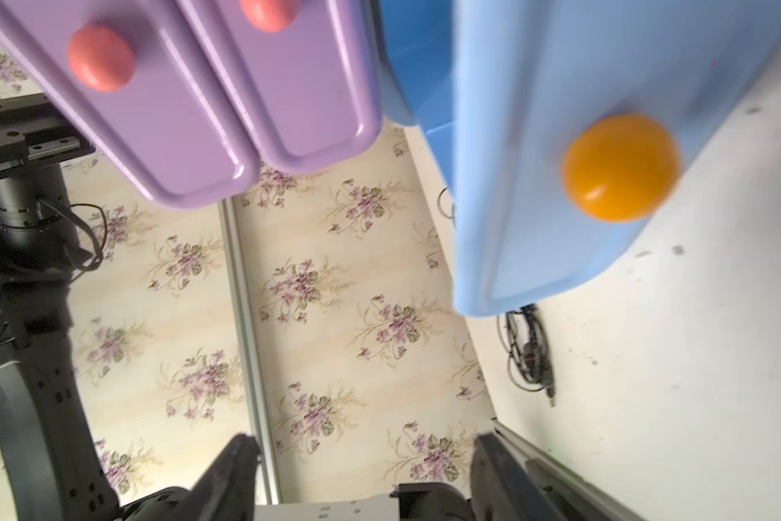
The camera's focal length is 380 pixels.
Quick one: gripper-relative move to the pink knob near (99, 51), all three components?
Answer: Left 102 millimetres, up 81 millimetres, forward 101 millimetres.
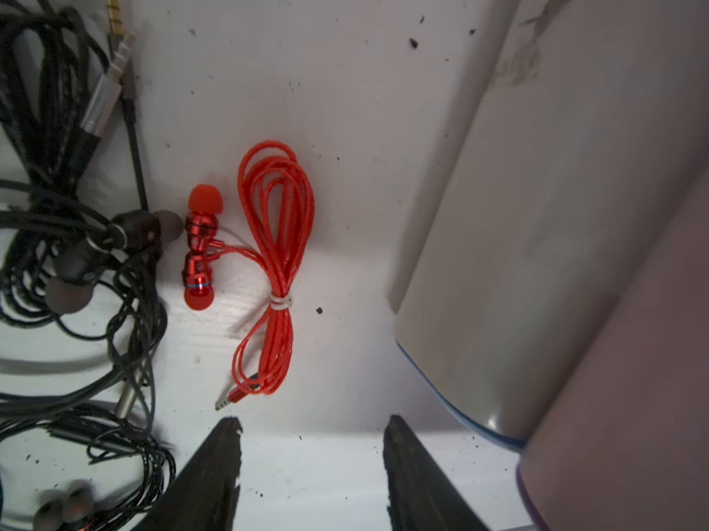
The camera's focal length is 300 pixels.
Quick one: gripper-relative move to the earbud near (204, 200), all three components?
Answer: Left 41 millimetres, up 57 millimetres, forward 47 millimetres.
